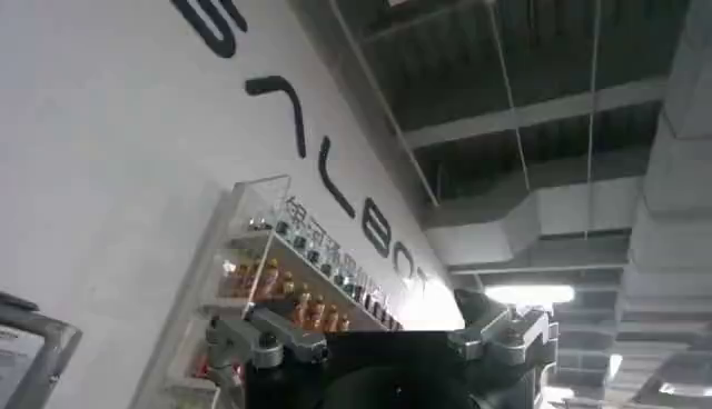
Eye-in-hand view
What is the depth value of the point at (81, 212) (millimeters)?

Roughly 796 millimeters.

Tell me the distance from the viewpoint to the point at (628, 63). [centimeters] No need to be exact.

Roughly 188 centimeters.

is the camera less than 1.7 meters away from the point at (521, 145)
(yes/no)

No.

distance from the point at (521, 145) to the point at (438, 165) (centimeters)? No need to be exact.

Roughly 62 centimeters.

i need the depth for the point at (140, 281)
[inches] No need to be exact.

Roughly 35 inches.

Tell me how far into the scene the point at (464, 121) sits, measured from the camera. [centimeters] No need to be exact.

Roughly 225 centimeters.

